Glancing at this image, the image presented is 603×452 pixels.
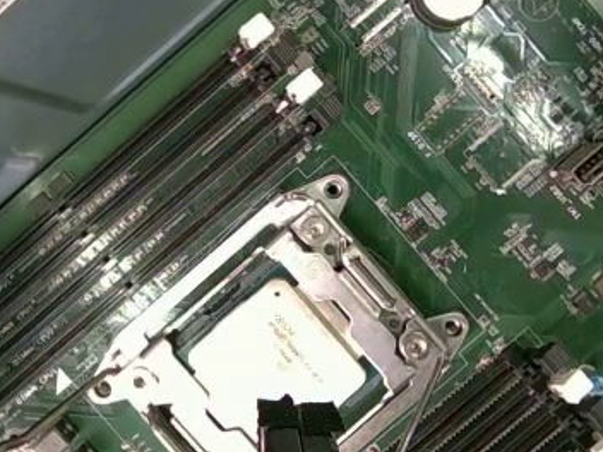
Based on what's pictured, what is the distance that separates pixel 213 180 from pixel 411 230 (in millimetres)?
62

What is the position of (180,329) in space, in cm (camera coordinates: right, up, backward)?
(-3.7, -3.1, -20.6)

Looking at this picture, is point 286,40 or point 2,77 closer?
point 2,77

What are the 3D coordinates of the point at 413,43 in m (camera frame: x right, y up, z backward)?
(0.034, 0.055, -0.204)

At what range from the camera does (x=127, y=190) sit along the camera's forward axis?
203mm

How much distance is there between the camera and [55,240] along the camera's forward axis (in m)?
0.204

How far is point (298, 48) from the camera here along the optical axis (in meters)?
0.202

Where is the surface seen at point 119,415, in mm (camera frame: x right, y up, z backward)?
(-56, -58, -211)

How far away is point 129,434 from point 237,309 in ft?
0.175

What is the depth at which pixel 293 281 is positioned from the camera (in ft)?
0.673

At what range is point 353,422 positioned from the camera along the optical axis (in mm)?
211

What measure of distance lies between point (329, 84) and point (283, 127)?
0.019 meters

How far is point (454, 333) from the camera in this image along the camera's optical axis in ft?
0.703

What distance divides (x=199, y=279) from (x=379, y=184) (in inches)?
2.44

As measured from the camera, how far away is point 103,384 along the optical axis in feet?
0.685

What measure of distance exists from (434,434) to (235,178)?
3.86 inches

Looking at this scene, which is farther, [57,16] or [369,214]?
[369,214]

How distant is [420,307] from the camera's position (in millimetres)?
213

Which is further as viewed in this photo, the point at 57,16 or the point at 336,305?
the point at 336,305

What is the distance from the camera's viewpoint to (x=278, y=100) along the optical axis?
19.6cm

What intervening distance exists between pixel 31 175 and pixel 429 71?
126 mm
